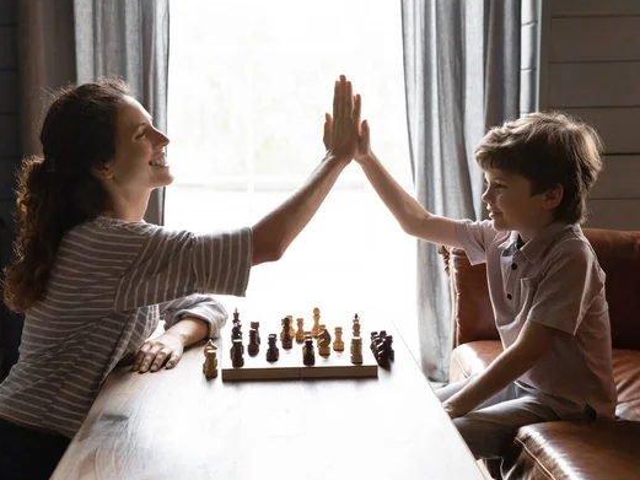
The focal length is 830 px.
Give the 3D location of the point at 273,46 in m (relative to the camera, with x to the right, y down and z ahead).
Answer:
(-0.20, -0.83, 3.58)

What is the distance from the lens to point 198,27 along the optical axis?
3532 mm

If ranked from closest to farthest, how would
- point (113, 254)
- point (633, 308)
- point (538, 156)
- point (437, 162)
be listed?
point (113, 254), point (538, 156), point (633, 308), point (437, 162)

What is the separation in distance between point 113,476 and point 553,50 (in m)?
2.79

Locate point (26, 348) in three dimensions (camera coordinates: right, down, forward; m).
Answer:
(-0.59, 0.22, 1.67)

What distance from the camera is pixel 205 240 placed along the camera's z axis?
1.61 metres

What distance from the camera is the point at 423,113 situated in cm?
344

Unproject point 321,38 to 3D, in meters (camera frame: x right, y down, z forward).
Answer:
(0.01, -0.87, 3.59)

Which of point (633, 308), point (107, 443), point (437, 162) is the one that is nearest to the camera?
point (107, 443)

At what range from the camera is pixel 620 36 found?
3.41m

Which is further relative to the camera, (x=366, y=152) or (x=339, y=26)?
(x=339, y=26)

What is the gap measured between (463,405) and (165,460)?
0.87m

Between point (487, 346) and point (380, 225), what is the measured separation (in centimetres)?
125

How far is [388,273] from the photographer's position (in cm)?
373

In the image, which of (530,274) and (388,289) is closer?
(530,274)

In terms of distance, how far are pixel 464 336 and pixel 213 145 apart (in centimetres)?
151

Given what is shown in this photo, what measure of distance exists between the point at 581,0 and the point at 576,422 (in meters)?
2.07

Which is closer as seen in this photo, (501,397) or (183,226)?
(501,397)

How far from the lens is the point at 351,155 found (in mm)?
1947

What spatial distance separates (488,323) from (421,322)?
90cm

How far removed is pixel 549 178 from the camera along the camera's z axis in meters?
2.00

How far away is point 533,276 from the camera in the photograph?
2.00 meters

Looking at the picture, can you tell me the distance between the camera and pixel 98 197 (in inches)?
69.7
